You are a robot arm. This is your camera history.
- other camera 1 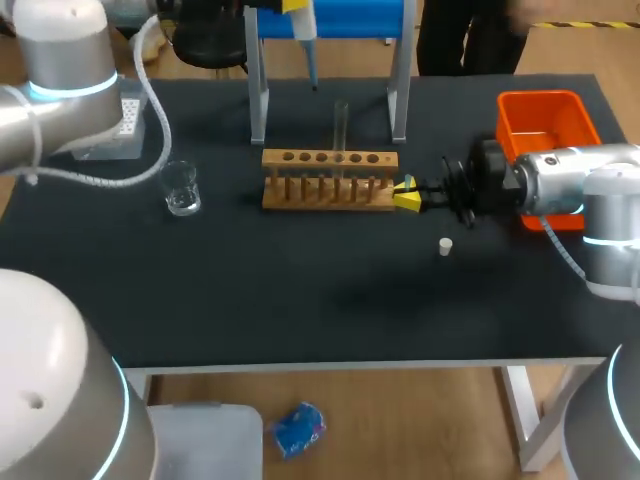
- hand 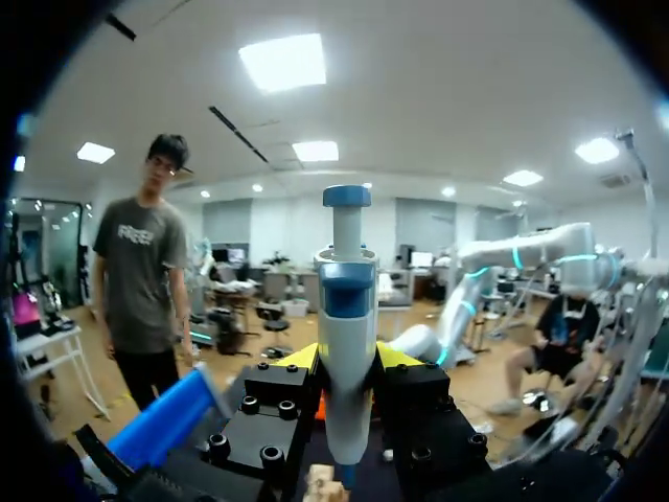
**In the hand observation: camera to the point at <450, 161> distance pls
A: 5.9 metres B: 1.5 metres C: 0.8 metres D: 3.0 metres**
D

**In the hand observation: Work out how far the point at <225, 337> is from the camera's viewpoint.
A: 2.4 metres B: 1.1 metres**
A

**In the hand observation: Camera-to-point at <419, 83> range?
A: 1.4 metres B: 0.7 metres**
A

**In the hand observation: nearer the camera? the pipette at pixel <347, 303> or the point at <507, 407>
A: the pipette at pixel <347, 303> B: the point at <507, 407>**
A

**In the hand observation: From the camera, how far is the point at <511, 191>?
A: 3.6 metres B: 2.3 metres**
A

